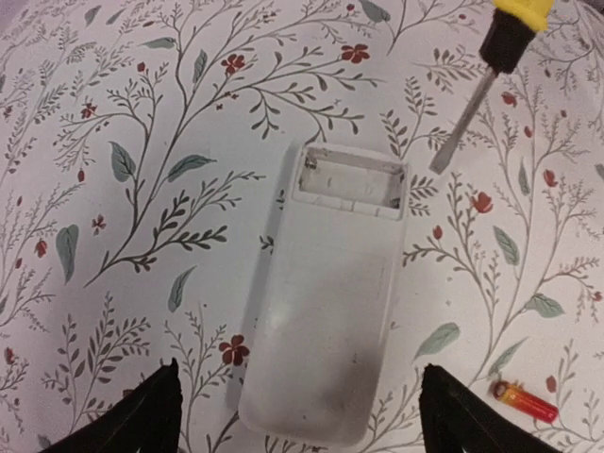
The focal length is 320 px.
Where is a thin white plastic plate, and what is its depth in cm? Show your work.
Location: (332, 287)
Edge pixels: (268, 280), (391, 308)
Apparent span = √((391 - 268)² + (308 - 280)²) = 126 px
True span ≈ 5.1 cm
Distance = focal length · true span / apparent span = 320 · 5.1 / 126 = 13.0 cm
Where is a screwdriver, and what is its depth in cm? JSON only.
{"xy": [519, 19], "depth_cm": 6.5}
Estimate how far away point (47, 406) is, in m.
0.129
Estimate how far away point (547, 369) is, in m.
0.124
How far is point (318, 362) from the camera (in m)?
0.118
